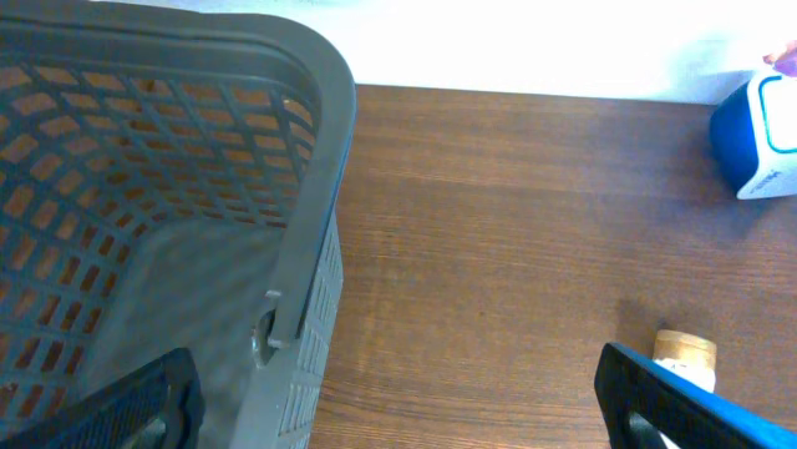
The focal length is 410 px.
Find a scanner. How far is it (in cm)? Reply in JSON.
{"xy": [760, 142], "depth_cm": 43.3}
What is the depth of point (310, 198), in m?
0.177
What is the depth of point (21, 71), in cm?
28.3
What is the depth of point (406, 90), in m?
0.567
